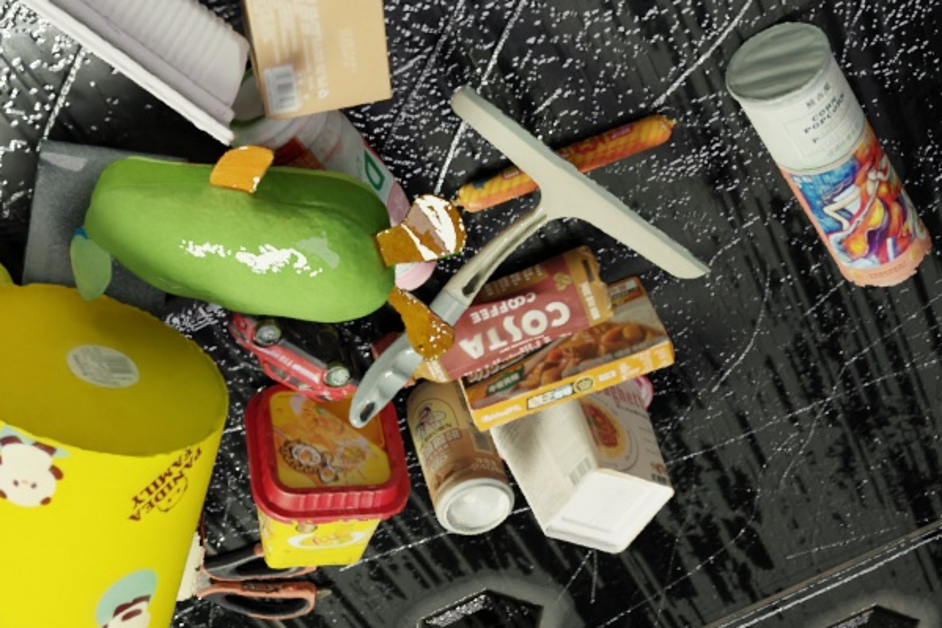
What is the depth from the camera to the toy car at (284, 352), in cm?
103.7
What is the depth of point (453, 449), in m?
1.057
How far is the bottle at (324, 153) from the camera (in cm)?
95.6
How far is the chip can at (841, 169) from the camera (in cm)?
101.3
